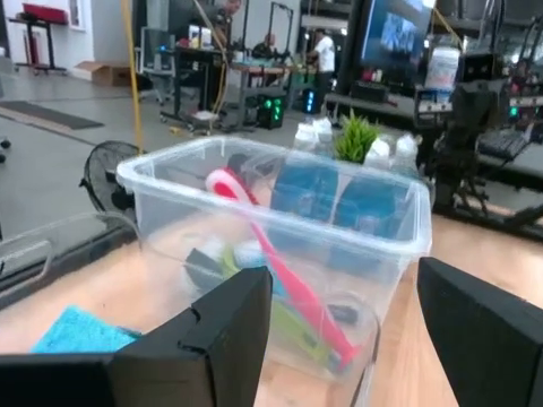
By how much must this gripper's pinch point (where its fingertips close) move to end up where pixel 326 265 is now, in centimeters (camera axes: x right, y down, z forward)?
(2.2, 2.7, 17.1)

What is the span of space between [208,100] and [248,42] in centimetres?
87.7

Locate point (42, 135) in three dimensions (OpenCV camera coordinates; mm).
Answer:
(-2217, -666, 3778)

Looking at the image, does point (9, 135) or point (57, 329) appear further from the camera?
point (9, 135)

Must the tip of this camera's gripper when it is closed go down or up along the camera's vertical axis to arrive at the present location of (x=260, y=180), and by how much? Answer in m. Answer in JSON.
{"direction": "up", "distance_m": 0.050}

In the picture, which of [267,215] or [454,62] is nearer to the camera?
[267,215]

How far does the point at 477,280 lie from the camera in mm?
82

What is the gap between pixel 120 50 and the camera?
5.78 meters

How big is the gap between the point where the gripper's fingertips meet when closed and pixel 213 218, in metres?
0.20

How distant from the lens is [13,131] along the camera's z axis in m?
3.77

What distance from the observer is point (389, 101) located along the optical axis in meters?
1.28

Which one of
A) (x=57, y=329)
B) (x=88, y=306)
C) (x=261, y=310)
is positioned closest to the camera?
(x=261, y=310)

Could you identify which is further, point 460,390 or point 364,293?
point 364,293

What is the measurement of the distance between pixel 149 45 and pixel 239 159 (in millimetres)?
5212

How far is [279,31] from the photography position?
4.58m

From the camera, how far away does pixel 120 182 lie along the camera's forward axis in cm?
30.1

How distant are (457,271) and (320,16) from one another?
4854 mm

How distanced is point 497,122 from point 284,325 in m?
0.41

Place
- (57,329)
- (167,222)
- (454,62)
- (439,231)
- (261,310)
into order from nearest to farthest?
(261,310) → (57,329) → (167,222) → (439,231) → (454,62)

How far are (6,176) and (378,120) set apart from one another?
8.916 feet

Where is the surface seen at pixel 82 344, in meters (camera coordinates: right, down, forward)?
(-0.120, 0.090, 0.244)

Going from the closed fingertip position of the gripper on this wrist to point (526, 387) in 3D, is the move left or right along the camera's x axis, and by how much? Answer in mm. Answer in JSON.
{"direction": "right", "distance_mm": 22}

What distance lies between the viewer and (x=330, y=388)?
305 mm

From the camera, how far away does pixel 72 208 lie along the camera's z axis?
7.933 feet

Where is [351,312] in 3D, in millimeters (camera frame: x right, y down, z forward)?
(65, 88, 289)

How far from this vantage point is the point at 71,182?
9.182ft

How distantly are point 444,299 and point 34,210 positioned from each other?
105.51 inches
